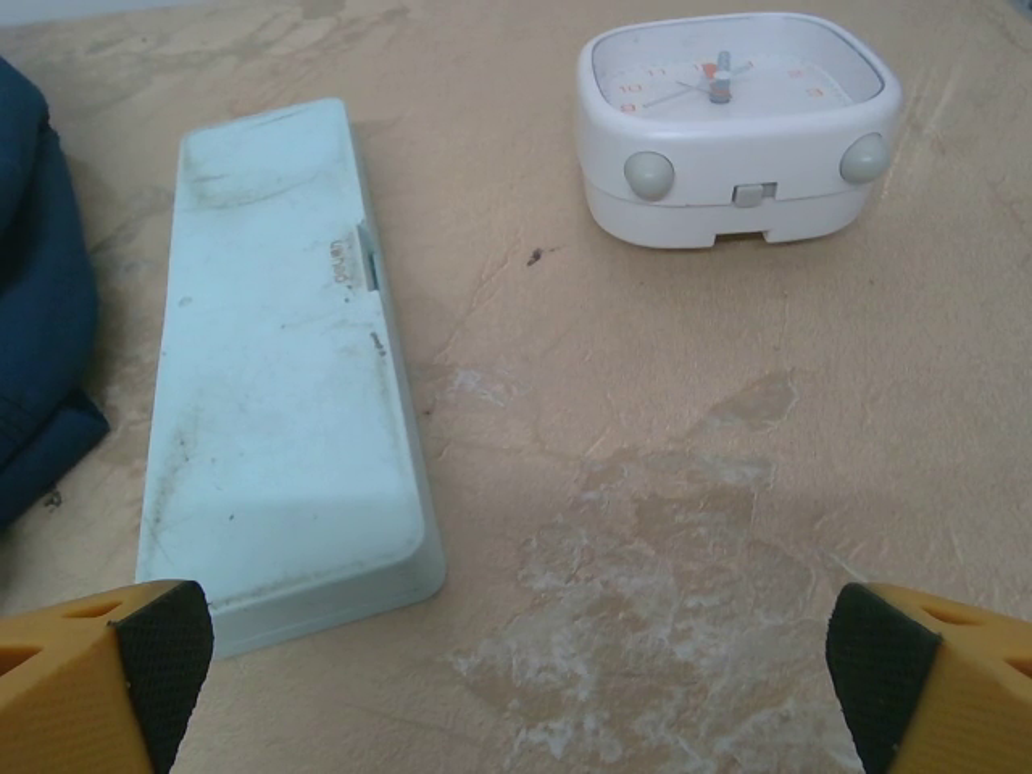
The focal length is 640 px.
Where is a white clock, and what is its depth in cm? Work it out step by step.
Location: (734, 129)
Edges: (578, 140), (896, 118)
Size in the image = sqrt((896 - 578)^2 + (140 - 118)^2) = 319 px
True size ≈ 8.8 cm
Depth = focal length * true size / size in the image = 640 * 8.8 / 319 = 17.7 cm
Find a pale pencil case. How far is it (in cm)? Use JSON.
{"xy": [281, 373], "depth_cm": 16.5}
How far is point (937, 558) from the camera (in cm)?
14.5
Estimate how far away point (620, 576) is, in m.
0.150
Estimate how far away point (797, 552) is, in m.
0.149
